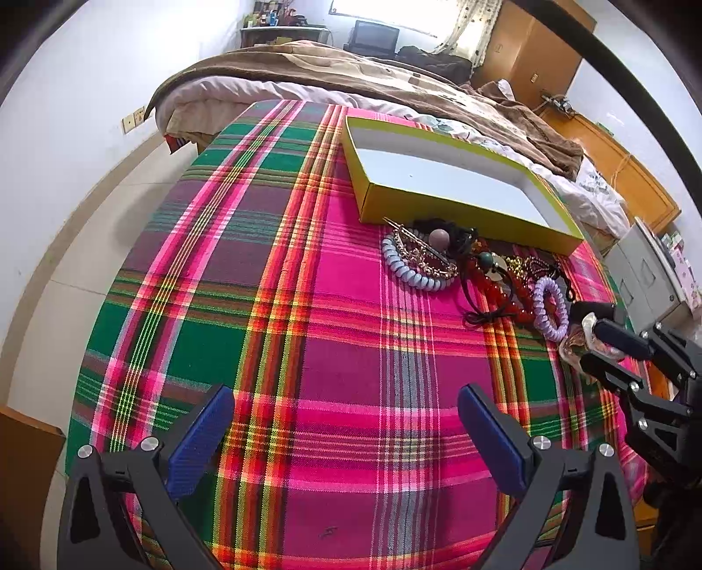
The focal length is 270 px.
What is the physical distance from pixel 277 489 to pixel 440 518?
0.262ft

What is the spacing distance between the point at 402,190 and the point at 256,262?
0.106 meters

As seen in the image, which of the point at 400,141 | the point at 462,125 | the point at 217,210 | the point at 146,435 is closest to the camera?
the point at 146,435

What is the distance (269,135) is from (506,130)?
110.8 centimetres

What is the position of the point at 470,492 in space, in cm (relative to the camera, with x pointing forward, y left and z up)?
(10.5, -6.4, -9.6)

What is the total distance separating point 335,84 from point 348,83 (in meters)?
0.072

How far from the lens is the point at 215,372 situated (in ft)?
0.381

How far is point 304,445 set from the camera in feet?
0.353

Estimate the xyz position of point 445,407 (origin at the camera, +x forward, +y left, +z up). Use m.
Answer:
(0.130, -0.051, -0.053)

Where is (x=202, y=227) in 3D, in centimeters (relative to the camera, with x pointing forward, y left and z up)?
(16.1, 10.1, 5.5)

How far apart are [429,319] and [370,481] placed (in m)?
0.098

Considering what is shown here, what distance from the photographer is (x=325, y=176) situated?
218 millimetres

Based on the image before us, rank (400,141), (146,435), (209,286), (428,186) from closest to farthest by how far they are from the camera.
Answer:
(146,435)
(209,286)
(428,186)
(400,141)

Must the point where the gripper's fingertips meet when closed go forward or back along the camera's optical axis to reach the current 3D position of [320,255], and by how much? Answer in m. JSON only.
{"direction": "forward", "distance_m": 0.036}

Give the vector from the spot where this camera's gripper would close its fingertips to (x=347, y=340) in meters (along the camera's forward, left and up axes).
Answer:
(0.009, 0.000, 0.017)

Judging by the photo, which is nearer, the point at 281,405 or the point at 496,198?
the point at 281,405

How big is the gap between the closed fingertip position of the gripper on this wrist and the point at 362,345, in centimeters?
1.9

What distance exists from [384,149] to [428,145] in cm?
5.9

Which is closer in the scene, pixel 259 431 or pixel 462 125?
pixel 259 431

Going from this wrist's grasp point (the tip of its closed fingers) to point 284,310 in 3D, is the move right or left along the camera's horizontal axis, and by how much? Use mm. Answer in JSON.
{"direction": "left", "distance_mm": 34}

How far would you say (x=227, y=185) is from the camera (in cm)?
18.9

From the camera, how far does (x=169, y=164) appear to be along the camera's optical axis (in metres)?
0.990

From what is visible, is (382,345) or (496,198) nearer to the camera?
(382,345)

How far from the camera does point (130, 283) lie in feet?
0.420

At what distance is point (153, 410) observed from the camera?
3.85 inches

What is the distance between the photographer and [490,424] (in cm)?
8.0

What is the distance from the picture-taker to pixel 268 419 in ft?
0.363
